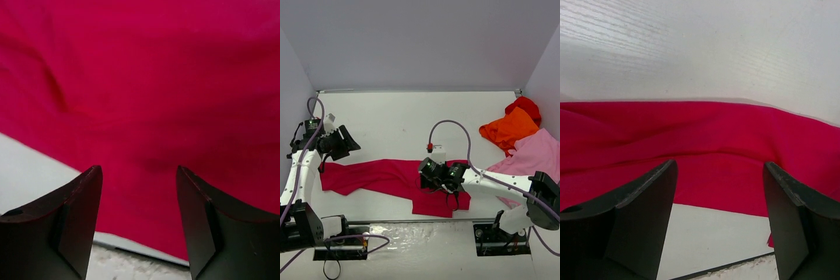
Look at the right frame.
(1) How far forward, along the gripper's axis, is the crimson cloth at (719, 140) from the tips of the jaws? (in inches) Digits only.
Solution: 4.1
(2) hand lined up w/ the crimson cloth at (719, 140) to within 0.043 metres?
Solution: no
